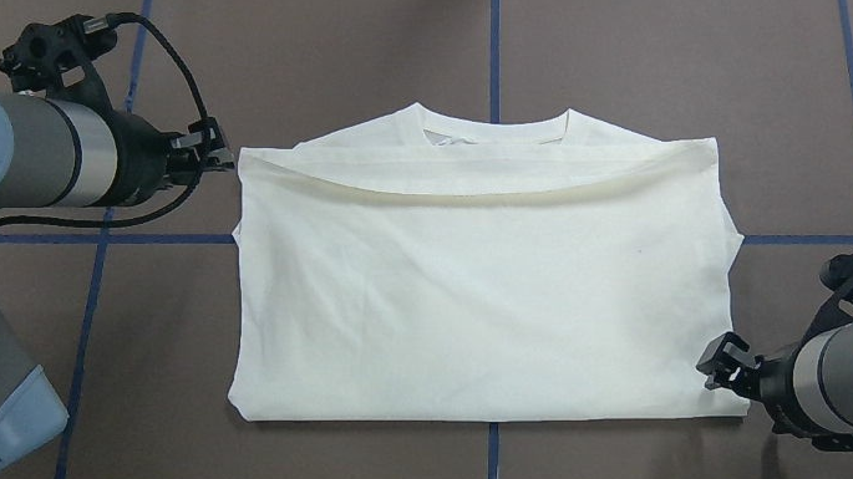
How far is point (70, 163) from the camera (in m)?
0.580
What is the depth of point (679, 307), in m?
0.848
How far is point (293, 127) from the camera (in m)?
0.939
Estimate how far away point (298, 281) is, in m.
0.856
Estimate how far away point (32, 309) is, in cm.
86.3
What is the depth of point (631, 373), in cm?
82.3
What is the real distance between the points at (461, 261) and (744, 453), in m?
0.335
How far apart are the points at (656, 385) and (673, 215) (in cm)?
19.0
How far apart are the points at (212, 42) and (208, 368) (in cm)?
38.8
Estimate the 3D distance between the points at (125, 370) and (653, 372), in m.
0.508
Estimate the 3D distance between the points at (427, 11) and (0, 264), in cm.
53.2
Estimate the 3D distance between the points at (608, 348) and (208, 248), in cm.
42.1
